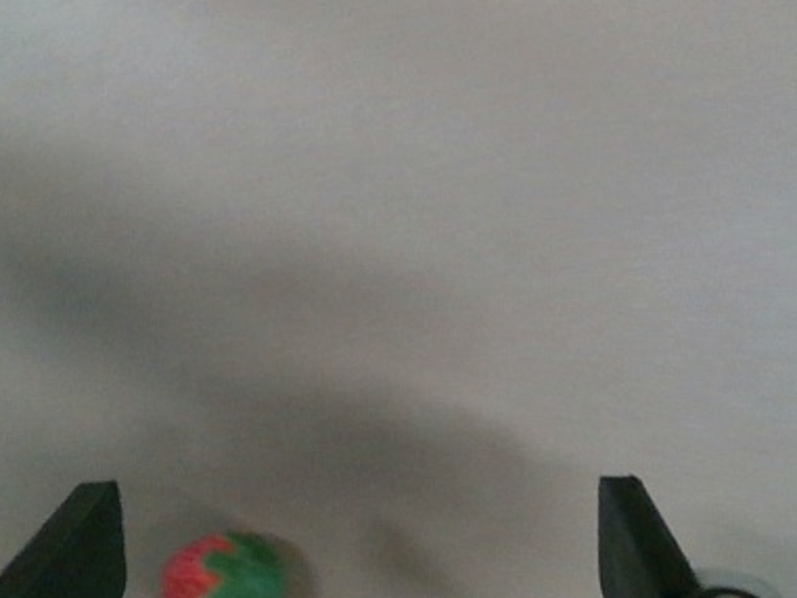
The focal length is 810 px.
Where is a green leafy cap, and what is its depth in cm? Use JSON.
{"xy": [224, 594], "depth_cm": 21.5}
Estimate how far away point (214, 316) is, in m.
0.244
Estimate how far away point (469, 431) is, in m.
0.226
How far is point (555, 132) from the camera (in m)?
0.234
